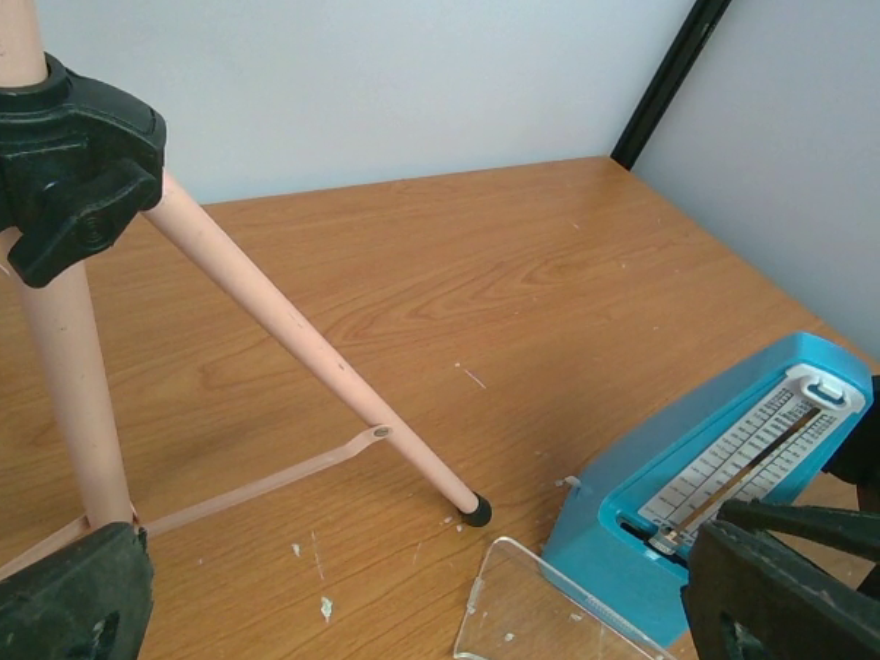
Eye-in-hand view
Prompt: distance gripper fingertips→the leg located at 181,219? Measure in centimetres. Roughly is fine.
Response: 11 centimetres from the fingertips.

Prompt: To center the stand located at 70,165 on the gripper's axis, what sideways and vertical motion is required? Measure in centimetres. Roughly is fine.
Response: The gripper should go 8 centimetres to the left and 6 centimetres up.

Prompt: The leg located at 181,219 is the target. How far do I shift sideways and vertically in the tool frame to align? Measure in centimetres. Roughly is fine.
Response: Aligning the claw with the leg located at 181,219 in gripper coordinates takes 7 centimetres to the left and 4 centimetres up.

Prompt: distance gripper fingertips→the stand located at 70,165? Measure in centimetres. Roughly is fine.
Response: 12 centimetres from the fingertips.

